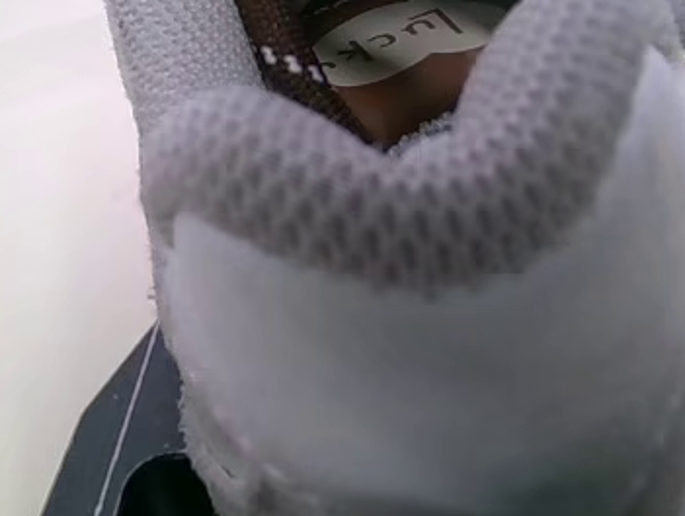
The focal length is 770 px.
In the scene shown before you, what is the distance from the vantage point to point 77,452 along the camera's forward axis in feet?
0.220

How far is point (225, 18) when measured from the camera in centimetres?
6.8

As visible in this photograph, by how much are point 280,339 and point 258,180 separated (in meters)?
0.012

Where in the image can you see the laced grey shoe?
(430, 163)

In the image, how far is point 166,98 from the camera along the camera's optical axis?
63 mm

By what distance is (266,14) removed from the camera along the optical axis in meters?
0.068

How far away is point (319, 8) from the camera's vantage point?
0.270ft

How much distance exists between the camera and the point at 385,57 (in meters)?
0.079

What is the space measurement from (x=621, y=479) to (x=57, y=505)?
46 mm

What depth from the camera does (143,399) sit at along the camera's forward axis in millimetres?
71

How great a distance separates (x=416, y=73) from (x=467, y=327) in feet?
0.110

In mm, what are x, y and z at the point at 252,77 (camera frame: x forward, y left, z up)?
(67, 8, 16)

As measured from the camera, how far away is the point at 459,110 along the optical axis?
2.36 inches

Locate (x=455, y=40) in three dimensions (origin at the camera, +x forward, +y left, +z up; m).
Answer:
(0.078, -0.012, 0.022)
